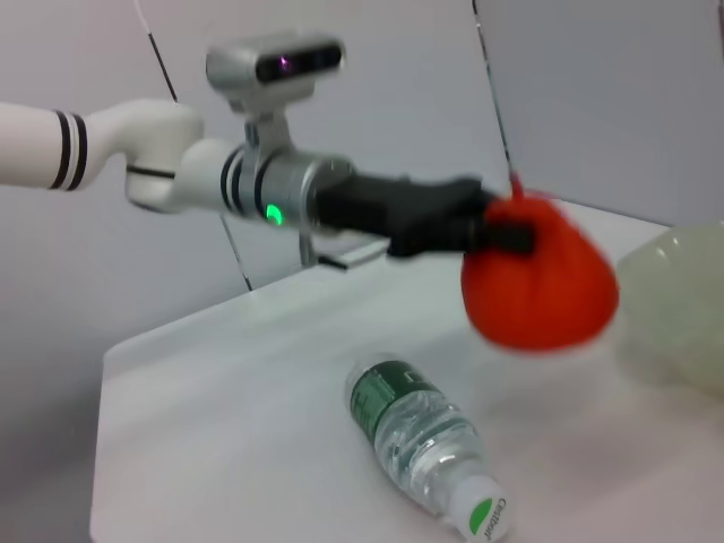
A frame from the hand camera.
Compared with pixel [446, 227], pixel [704, 261] is farther from the lens by 16 centimeters.
A string stretched from pixel [264, 82] to pixel [446, 227] would measure 14 centimeters.
Going straight from pixel [206, 420] to pixel [212, 106] covers 39 centimeters.
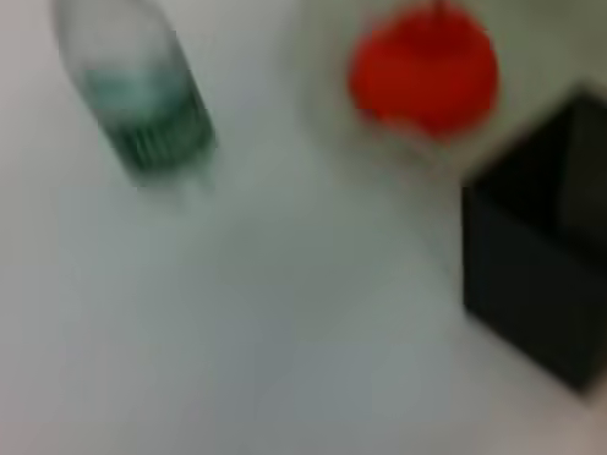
A string stretched from pixel [400, 147] to pixel [357, 445] would measure 19 centimeters.
Going straight from pixel [124, 83] to pixel [256, 105] covers 16 centimeters.
